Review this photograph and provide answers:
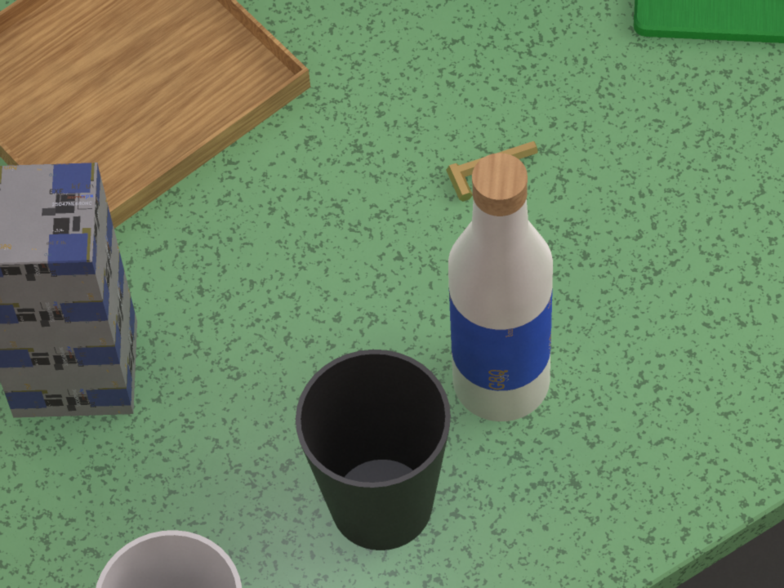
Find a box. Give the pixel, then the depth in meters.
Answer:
(63, 296), 1.488 meters

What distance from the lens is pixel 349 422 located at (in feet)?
5.081

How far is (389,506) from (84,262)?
8.74 inches

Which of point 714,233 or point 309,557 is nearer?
point 309,557

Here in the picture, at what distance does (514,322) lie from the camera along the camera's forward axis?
58.98 inches

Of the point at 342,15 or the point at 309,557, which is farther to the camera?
the point at 342,15

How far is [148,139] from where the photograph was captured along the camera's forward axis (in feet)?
5.621

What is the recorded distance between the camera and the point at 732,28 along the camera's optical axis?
1728mm

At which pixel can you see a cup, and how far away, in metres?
(375,442), 1.573 metres

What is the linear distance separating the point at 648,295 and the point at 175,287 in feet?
0.979

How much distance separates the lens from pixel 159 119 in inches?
67.75

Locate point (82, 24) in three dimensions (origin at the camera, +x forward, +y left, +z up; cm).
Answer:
(176.2, 20.8, 18.1)

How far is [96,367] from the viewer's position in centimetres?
156.2

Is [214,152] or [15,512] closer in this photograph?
[15,512]

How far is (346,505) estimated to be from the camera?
1499 mm

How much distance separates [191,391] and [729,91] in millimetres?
407

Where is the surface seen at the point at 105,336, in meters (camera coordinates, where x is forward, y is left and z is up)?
(1.529, 0.167, -0.025)

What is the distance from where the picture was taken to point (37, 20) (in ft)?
5.792

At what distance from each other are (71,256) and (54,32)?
343 millimetres
